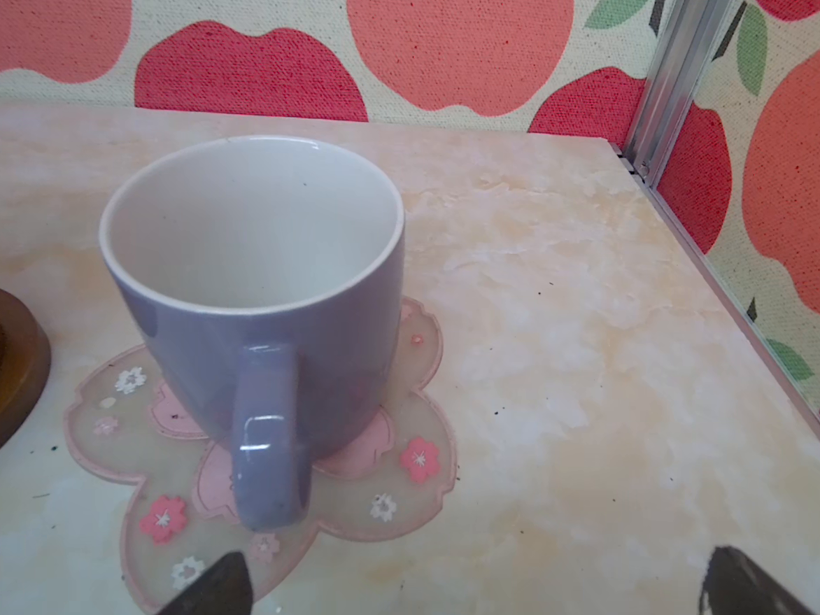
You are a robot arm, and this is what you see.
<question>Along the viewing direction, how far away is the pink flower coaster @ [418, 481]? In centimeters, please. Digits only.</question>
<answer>19.0</answer>
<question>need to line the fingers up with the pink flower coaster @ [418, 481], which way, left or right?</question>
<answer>left</answer>
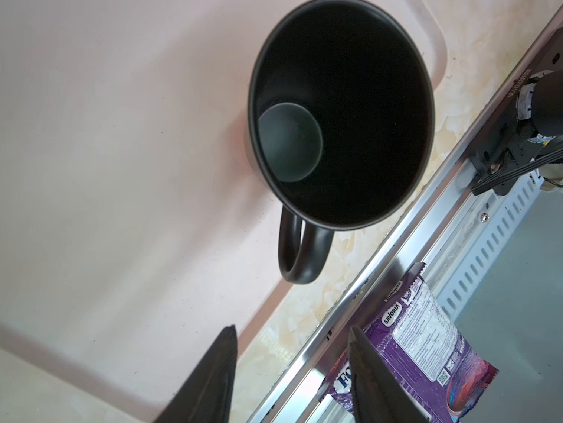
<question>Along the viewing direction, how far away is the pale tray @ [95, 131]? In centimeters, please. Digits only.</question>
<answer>16.1</answer>
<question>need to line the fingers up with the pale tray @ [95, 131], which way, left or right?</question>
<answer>left</answer>
